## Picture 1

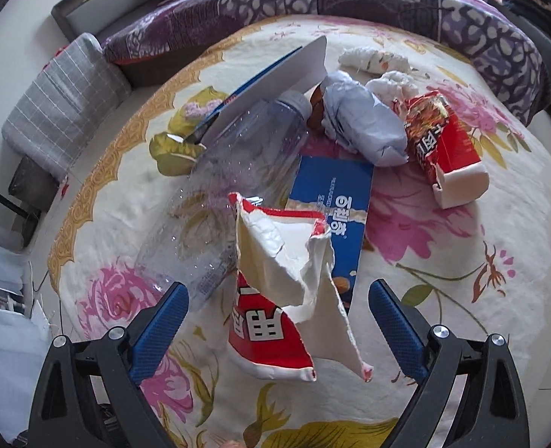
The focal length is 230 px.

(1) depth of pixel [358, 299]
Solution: 137 mm
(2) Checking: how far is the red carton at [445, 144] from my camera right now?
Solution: 125 mm
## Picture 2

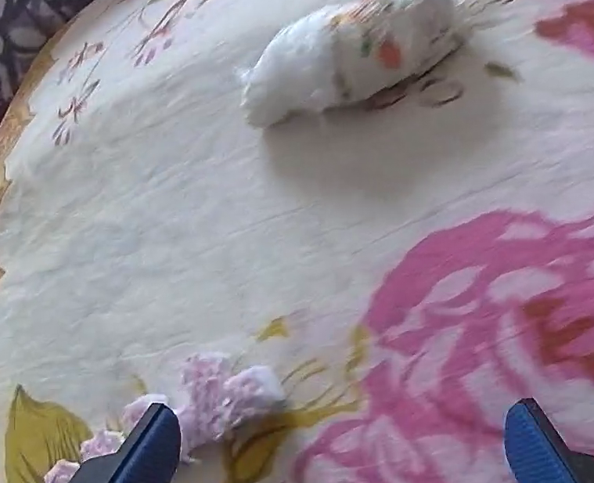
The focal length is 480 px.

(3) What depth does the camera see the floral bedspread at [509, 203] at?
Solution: 133 mm
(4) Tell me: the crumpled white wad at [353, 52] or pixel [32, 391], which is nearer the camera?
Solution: the crumpled white wad at [353, 52]
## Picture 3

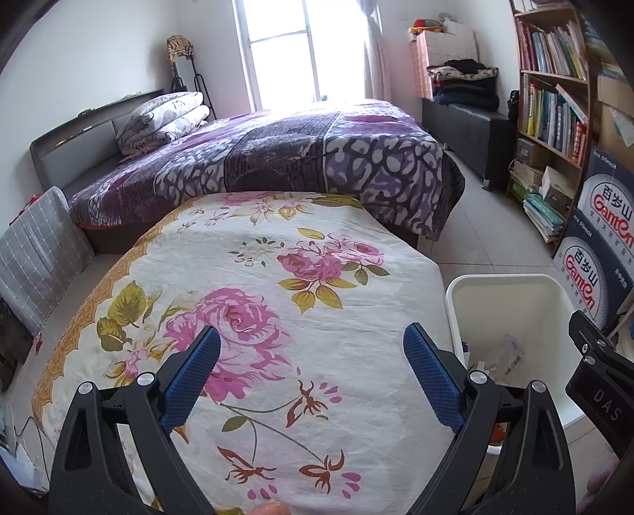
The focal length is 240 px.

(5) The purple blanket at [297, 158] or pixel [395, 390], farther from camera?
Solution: the purple blanket at [297, 158]
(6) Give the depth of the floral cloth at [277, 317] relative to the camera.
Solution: 277 mm
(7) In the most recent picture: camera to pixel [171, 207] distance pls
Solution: 675 mm
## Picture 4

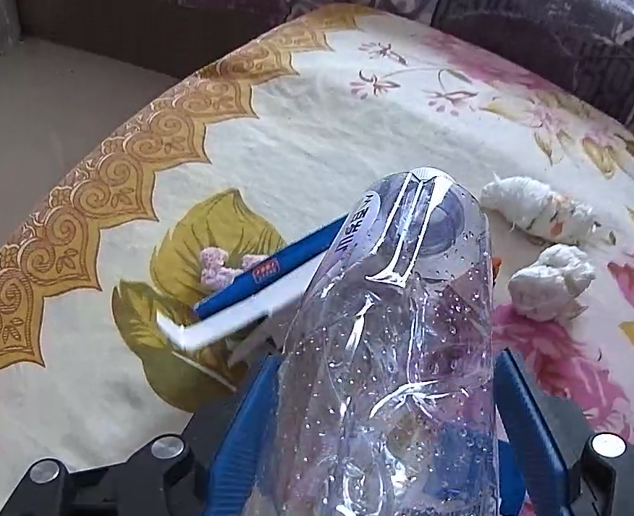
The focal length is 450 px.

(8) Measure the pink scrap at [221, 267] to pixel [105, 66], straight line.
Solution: 838 mm
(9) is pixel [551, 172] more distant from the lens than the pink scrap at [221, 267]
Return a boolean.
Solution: true
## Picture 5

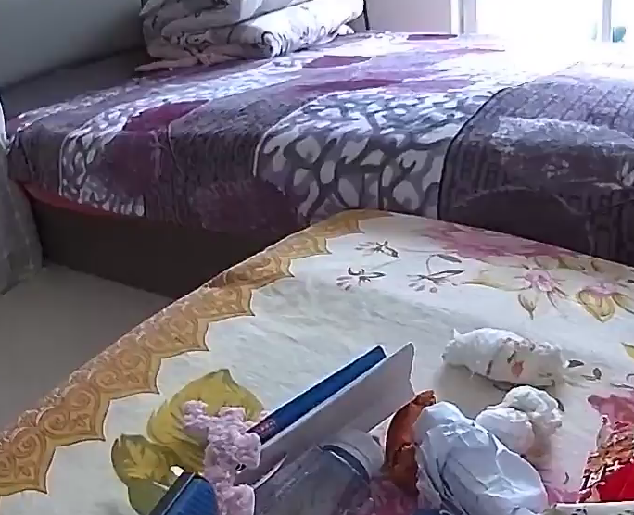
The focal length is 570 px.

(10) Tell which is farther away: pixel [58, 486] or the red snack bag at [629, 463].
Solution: pixel [58, 486]
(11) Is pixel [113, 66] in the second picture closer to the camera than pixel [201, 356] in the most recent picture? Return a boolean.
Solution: true
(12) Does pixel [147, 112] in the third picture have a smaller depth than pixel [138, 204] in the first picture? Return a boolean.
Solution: false
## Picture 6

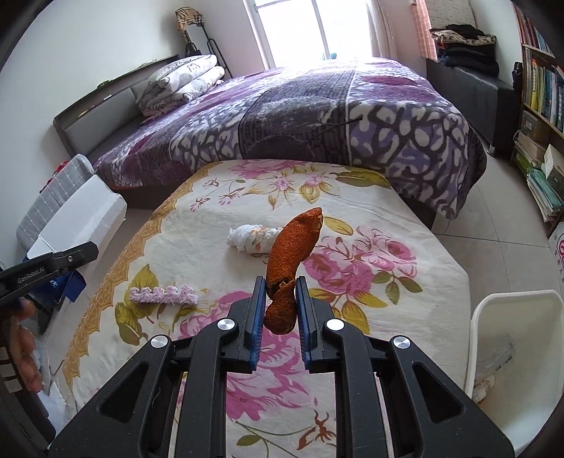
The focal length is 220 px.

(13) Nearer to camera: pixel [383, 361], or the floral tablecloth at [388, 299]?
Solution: pixel [383, 361]
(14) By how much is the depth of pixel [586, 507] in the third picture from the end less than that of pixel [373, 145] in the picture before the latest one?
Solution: 670 mm
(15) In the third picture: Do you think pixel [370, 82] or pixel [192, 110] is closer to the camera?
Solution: pixel [192, 110]
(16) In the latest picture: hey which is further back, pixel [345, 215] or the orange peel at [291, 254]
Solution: pixel [345, 215]
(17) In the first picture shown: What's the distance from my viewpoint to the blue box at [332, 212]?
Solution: 146 mm
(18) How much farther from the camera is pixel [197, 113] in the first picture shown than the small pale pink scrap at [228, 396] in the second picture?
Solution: 89 mm
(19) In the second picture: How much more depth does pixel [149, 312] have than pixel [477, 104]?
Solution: 32 mm
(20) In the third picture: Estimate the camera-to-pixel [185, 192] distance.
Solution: 633 mm
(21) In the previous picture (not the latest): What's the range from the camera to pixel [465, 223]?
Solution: 657 mm
